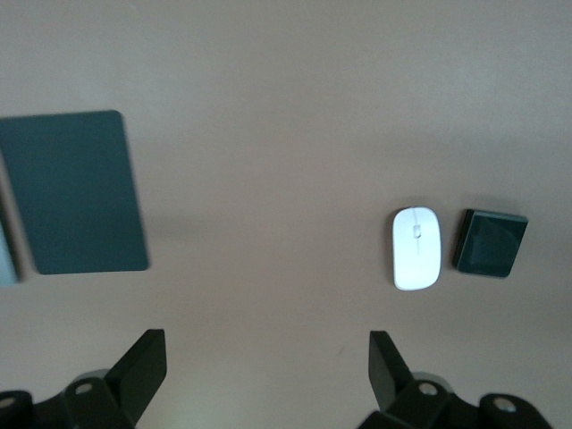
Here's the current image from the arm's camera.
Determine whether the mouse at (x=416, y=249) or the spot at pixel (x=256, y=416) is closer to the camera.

the mouse at (x=416, y=249)

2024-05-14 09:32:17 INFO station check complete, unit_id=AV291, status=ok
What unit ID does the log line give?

AV291

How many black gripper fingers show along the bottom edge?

Two.

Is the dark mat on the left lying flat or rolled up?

The dark mat is lying flat on the surface.

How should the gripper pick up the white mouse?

Gently, by its two long sides.

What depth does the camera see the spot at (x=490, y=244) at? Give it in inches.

17 inches

